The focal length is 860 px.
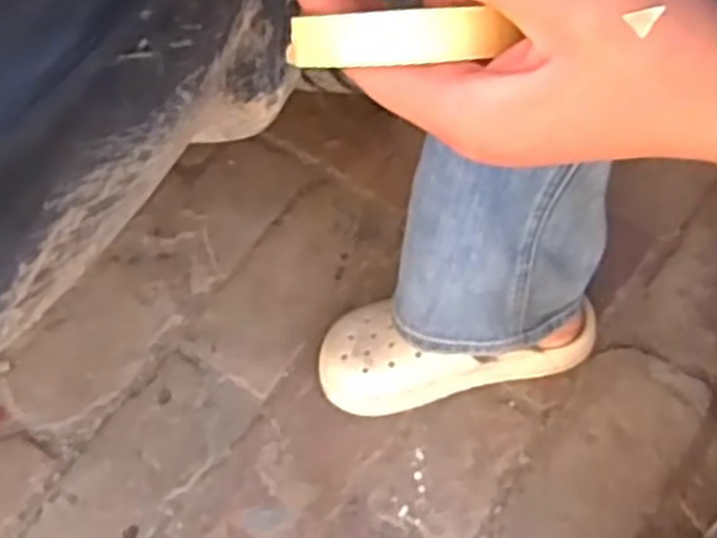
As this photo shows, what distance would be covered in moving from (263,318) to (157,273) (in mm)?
127

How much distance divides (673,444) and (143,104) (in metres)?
0.558

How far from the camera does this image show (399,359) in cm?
75.2

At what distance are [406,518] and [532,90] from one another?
58.7cm

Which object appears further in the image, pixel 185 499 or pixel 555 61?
pixel 185 499

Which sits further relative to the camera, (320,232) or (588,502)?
(320,232)

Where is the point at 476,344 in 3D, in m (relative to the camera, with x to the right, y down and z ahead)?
(0.098, 0.062, 0.696)

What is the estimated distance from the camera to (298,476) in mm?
776

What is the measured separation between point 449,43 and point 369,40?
2.3 centimetres

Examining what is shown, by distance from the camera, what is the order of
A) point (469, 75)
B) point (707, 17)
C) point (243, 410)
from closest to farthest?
1. point (707, 17)
2. point (469, 75)
3. point (243, 410)

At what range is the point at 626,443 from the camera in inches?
29.53

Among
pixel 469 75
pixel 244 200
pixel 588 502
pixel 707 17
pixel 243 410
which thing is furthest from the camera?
pixel 244 200

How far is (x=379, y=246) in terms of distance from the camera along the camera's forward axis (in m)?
0.870

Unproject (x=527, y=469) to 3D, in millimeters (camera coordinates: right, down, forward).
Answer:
(150, 176, 752)

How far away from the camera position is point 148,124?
414 mm

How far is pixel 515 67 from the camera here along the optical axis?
8.88 inches

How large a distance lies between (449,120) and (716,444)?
0.607 metres

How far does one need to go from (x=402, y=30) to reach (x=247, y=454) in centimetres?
61.1

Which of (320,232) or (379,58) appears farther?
(320,232)

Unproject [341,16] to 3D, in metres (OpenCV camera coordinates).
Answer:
(-0.005, -0.072, 0.246)

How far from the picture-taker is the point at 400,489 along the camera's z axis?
2.491ft

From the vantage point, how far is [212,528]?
2.510 ft

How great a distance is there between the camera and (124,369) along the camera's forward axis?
852mm
